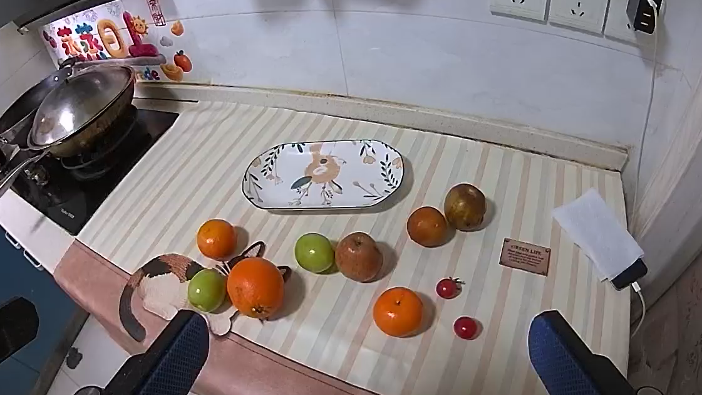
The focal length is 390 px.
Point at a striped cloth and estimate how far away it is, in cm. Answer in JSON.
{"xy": [188, 180], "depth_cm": 71.2}
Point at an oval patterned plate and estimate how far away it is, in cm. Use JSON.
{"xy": [344, 174], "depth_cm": 66.0}
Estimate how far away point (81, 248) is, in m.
0.623
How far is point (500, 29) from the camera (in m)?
0.529
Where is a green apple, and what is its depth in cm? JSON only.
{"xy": [313, 251], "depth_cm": 51.9}
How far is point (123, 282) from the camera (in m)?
0.562
